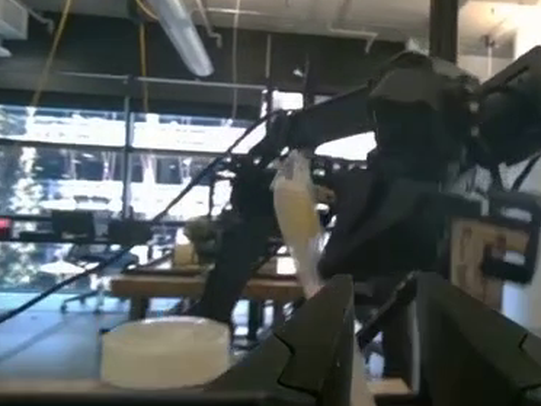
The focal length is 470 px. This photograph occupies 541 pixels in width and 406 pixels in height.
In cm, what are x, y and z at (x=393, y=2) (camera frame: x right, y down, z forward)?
(107.6, -175.7, 398.7)

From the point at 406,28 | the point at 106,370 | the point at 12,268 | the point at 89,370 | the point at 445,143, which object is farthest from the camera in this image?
the point at 12,268

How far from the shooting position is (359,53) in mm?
4730

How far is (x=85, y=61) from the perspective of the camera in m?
4.836

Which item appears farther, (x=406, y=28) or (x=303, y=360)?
(x=406, y=28)

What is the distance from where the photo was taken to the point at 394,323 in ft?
2.411

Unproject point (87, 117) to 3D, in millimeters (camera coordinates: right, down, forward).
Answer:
(-1706, -820, 4809)

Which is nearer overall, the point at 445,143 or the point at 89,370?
the point at 445,143

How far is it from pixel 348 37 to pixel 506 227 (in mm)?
4830

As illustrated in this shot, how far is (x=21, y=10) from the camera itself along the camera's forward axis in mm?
4811

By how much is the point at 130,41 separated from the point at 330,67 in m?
1.963

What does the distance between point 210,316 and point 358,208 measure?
17.27 inches

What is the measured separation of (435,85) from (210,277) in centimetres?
45.5

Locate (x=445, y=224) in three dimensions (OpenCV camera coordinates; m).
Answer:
(0.106, 0.013, 0.273)

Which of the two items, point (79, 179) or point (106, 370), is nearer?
point (106, 370)

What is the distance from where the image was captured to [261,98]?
4.733m

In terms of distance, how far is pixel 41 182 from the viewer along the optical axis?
4790 millimetres

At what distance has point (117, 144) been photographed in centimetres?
478.2

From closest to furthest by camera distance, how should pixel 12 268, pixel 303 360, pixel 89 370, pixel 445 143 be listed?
pixel 303 360 → pixel 445 143 → pixel 89 370 → pixel 12 268

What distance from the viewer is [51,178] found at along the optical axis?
4790mm

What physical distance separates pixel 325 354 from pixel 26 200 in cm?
522.2

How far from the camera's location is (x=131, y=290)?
2015 mm

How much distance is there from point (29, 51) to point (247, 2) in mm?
2165
